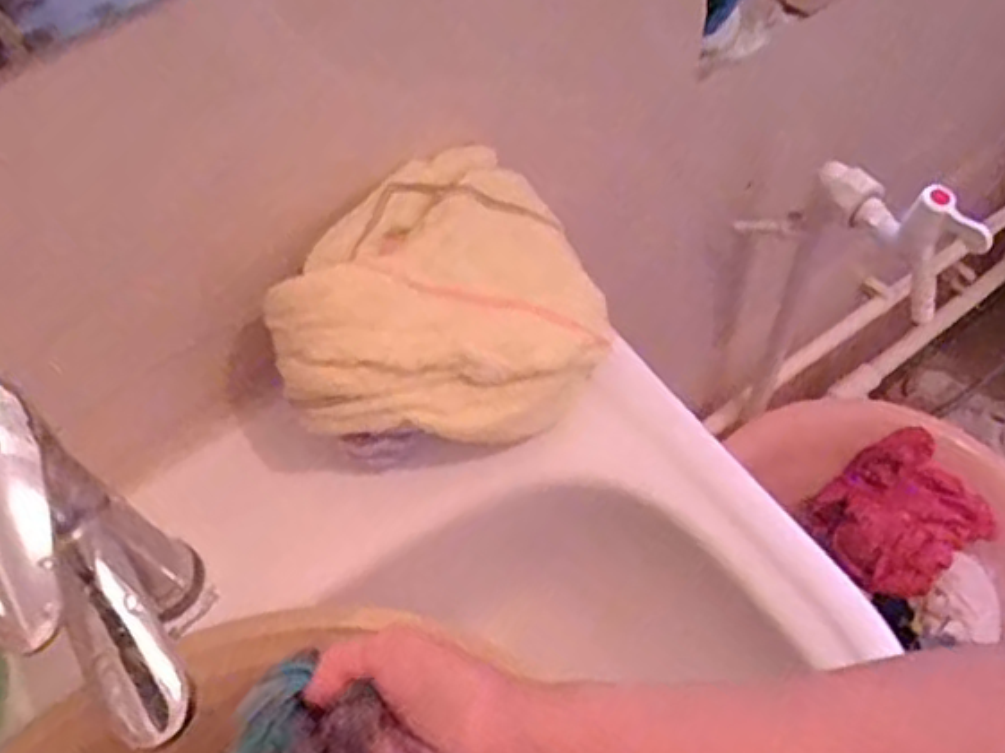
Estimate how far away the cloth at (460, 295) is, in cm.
52.5
